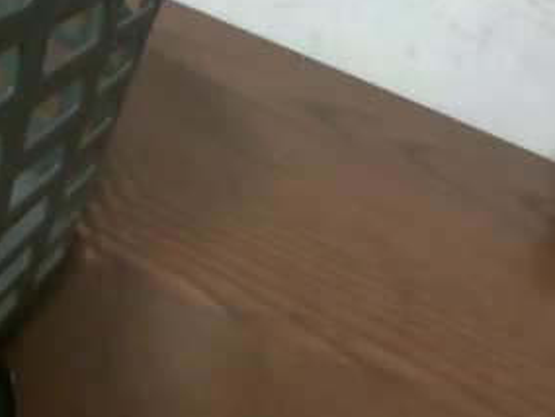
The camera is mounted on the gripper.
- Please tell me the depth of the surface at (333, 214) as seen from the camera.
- Approximately 421 millimetres
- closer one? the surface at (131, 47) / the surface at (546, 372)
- The surface at (131, 47)
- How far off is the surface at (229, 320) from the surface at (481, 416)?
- Approximately 138 millimetres
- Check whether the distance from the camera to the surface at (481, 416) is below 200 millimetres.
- Nope
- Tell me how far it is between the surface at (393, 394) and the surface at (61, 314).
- Approximately 164 millimetres
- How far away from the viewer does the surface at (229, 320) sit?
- Approximately 324 millimetres
